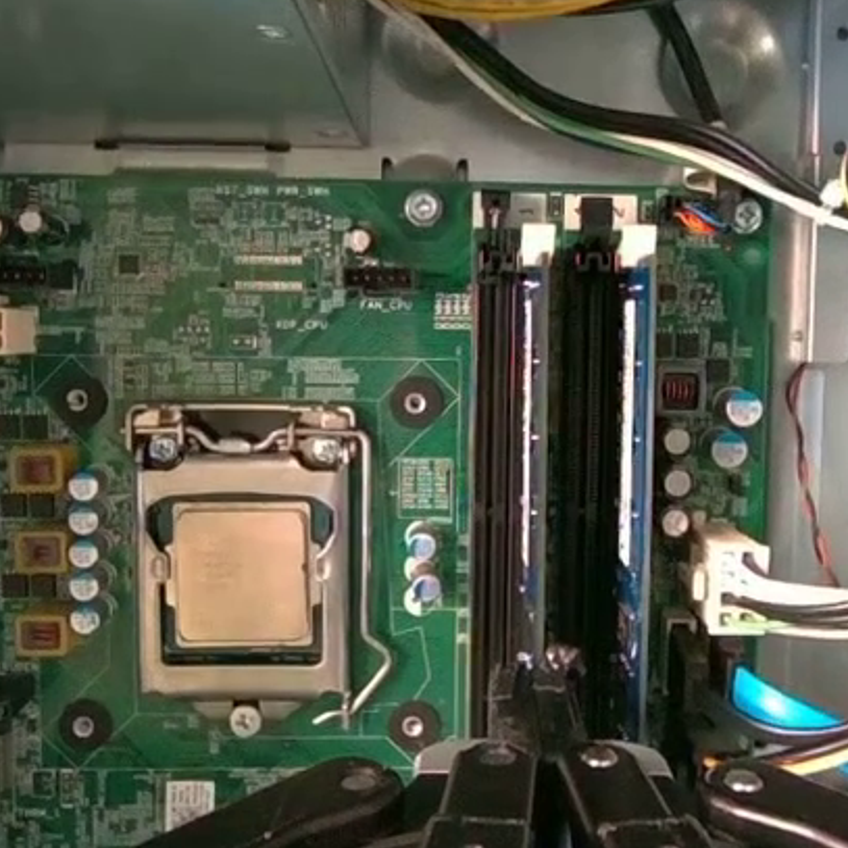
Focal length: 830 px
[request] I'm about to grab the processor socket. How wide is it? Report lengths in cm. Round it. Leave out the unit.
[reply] 3
